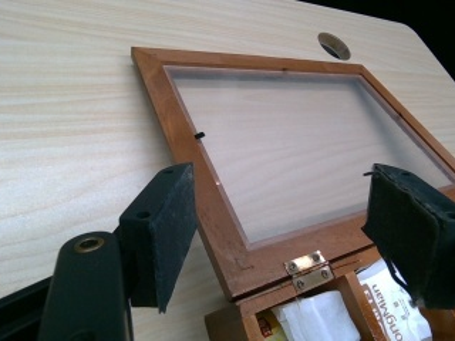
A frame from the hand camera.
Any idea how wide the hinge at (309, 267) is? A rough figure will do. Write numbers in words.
fifteen millimetres
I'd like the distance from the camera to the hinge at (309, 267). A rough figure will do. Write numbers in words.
one hundred fifty-three millimetres
